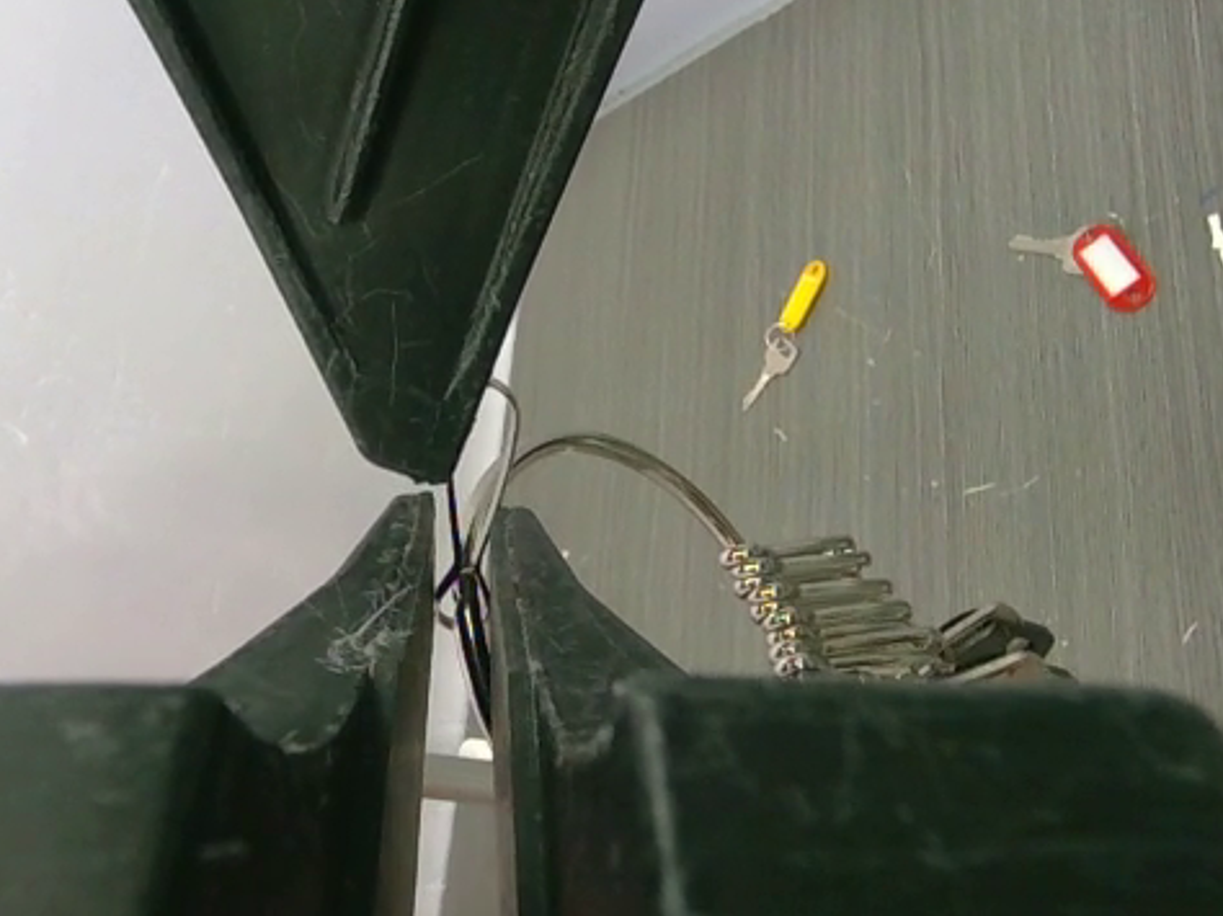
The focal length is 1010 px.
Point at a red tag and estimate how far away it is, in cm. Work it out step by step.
Position in the image: (1103, 251)
Edge pixels: (1085, 230), (1144, 305)
Size in pixels = sqrt((1144 - 1085)^2 + (305 - 230)^2) = 95 px
Physical size ≈ 4.7 cm
Depth = focal length * physical size / size in pixels = 1010 * 4.7 / 95 = 50.0 cm
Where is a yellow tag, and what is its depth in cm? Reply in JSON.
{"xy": [811, 282], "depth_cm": 62.5}
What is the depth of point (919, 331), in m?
0.555
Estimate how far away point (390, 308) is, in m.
0.123
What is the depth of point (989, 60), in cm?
56.5
